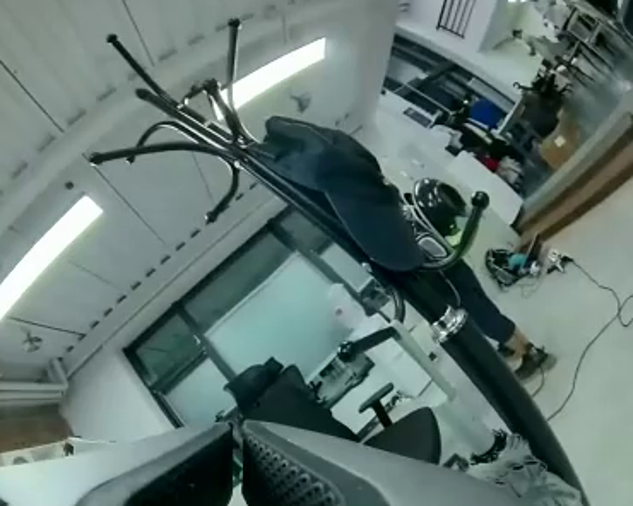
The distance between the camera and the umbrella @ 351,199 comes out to 0.29 meters.
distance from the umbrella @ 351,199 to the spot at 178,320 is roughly 3.19 meters
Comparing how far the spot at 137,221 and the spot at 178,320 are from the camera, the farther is the spot at 178,320.
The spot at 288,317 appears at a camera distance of 3.05 meters.
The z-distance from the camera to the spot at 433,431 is 0.98 meters.
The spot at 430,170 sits 3.20 meters from the camera.
